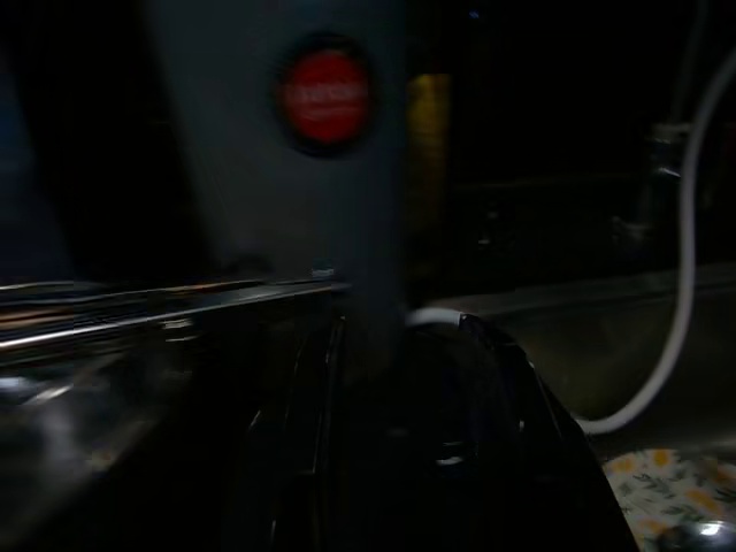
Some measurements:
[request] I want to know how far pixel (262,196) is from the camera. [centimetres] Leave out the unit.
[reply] 20.8
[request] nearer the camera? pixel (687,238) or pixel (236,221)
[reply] pixel (236,221)
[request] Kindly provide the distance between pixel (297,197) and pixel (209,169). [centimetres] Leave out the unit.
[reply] 4.2
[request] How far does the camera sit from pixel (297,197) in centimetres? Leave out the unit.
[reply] 20.8
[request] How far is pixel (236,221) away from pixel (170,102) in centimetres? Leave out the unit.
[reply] 5.9
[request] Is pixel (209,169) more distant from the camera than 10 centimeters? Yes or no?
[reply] yes
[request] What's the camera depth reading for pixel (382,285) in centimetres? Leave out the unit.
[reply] 24.5
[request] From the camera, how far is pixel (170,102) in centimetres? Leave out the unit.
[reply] 19.7
